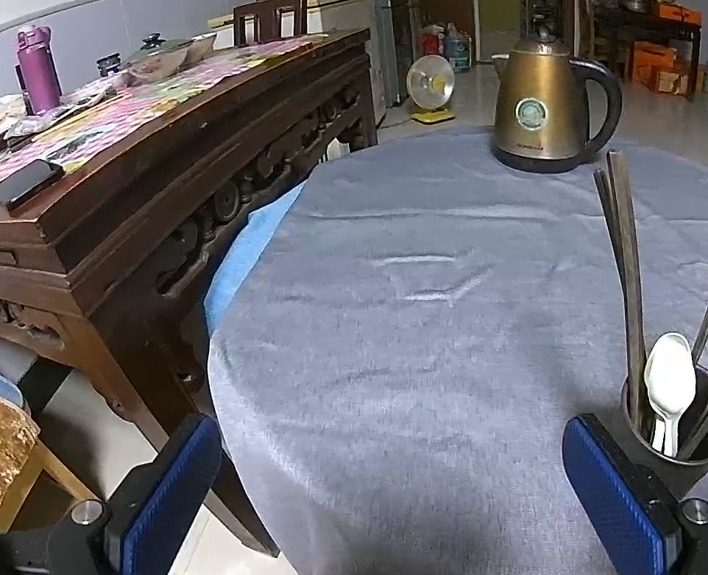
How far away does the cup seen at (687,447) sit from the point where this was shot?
8.4 in
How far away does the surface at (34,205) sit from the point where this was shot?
13.0 in
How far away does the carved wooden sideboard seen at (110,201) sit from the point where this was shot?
15.4 in
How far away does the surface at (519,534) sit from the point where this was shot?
10.3 in
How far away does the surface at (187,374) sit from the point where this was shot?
21.2 in
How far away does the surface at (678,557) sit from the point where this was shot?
2.2 in
